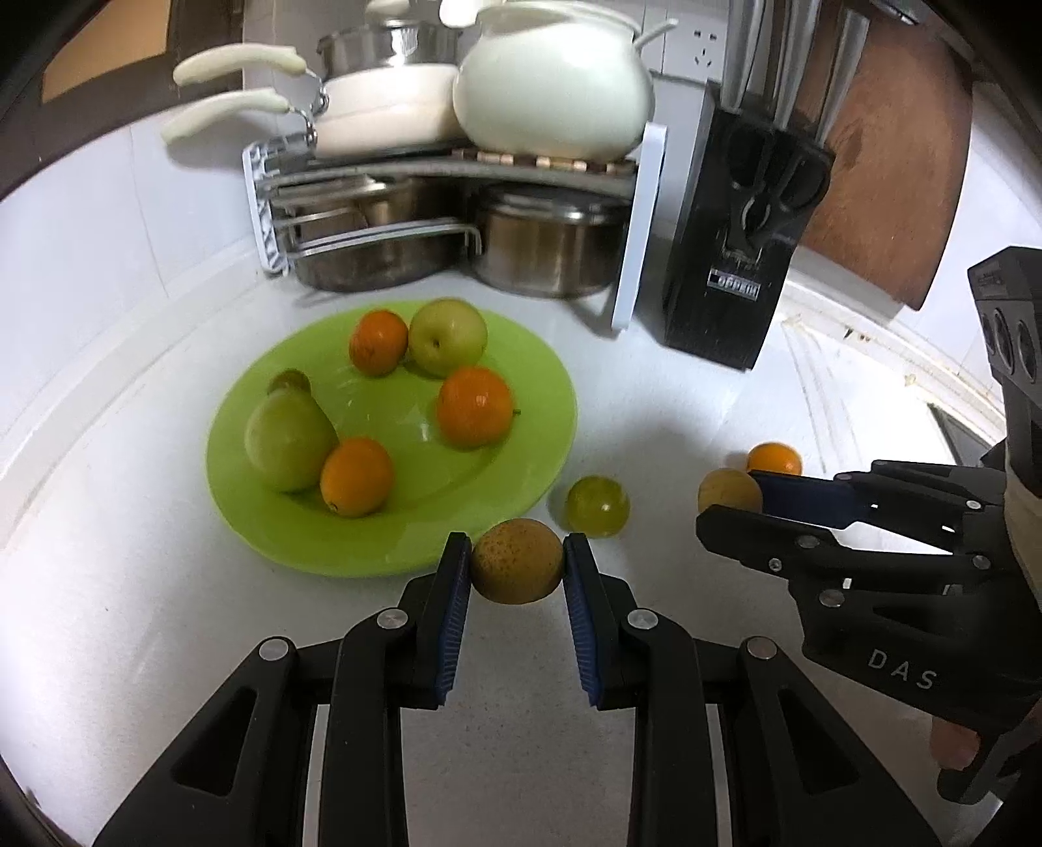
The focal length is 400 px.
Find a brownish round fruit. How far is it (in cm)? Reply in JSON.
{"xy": [519, 559], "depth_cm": 10.6}
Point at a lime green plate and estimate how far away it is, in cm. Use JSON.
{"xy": [447, 489], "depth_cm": 19.1}
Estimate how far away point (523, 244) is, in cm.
31.2
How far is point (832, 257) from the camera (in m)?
0.304
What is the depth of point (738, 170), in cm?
18.5
